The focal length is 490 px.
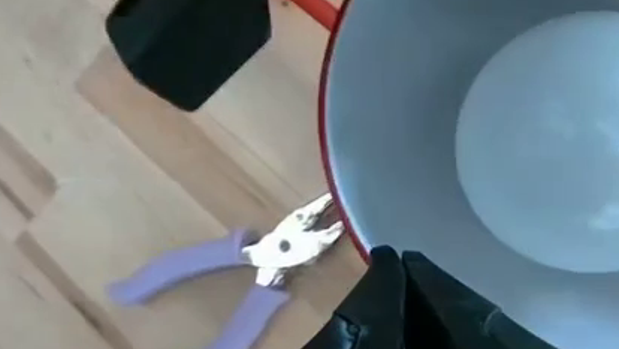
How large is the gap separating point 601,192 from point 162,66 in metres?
0.087

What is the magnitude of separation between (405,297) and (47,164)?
26.3 cm

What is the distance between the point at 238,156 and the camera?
0.847 ft

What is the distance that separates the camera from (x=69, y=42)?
0.294m

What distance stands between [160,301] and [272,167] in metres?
0.091

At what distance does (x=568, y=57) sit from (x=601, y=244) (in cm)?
3.9

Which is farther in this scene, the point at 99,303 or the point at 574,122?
the point at 99,303

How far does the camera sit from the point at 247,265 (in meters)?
0.248

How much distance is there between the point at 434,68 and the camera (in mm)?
140

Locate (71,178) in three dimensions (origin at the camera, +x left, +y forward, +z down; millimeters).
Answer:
(130, 281, 3)

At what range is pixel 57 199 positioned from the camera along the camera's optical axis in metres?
0.281

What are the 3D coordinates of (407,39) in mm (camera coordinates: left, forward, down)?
(-28, 138, -38)

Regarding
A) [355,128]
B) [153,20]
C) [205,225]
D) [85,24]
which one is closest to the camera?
[153,20]

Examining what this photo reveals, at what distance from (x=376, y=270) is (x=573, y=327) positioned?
61 mm

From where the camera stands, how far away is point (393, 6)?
0.135 m

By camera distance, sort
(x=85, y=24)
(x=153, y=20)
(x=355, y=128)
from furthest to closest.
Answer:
(x=85, y=24)
(x=355, y=128)
(x=153, y=20)

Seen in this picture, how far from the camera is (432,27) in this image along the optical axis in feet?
0.448

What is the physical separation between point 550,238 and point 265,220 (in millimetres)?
168

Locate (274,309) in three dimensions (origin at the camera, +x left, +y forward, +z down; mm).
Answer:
(17, 241, 66)

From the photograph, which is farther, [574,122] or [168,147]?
[168,147]

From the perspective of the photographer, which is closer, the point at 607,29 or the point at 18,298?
the point at 607,29

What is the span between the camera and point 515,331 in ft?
0.215

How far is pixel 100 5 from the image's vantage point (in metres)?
0.292
